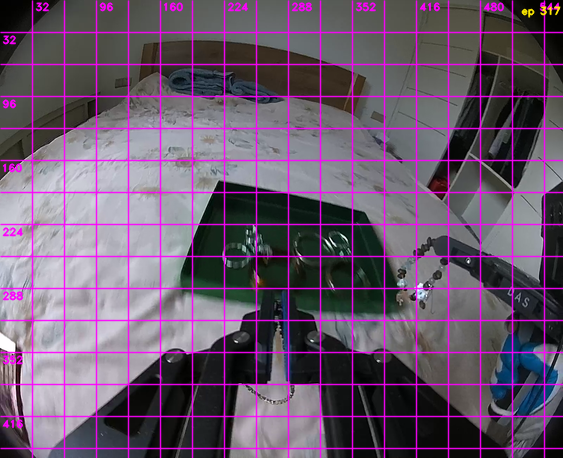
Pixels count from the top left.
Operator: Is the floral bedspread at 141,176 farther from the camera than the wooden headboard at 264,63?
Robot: No
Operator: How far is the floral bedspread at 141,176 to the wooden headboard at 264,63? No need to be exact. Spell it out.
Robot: One thousand four hundred eighty-four millimetres
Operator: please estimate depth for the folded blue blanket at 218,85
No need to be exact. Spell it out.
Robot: One thousand seventy-one millimetres
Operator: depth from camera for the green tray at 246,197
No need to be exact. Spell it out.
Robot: Three hundred ninety-nine millimetres
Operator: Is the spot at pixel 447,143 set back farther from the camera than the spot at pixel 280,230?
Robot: Yes
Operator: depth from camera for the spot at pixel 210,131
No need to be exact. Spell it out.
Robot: Six hundred eighty-six millimetres
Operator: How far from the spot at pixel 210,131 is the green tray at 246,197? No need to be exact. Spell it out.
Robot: Four hundred fifty-nine millimetres
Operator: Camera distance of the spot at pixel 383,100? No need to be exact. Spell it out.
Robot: One thousand six hundred ten millimetres
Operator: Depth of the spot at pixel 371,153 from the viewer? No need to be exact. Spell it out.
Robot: Nine hundred eighty-seven millimetres
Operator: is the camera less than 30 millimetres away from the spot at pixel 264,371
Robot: No
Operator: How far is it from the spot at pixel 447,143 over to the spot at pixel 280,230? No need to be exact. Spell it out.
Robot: One thousand six hundred ninety-seven millimetres
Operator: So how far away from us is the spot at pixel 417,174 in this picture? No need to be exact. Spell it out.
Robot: One thousand five hundred forty-three millimetres
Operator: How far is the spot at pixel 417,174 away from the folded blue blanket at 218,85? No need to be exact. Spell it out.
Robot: One thousand seven hundred five millimetres
